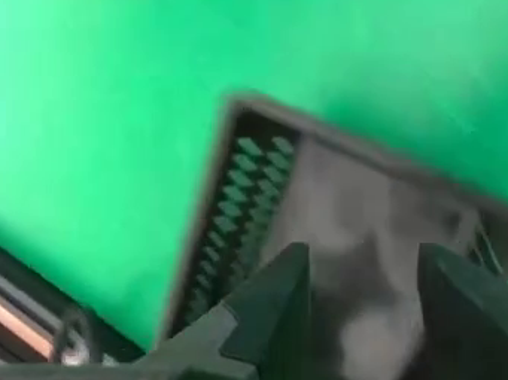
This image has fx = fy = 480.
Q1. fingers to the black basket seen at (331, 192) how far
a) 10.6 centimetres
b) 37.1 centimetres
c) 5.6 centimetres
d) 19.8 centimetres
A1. a) 10.6 centimetres

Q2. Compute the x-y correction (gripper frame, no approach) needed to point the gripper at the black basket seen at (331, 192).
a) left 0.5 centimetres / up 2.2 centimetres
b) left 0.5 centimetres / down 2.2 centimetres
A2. b) left 0.5 centimetres / down 2.2 centimetres

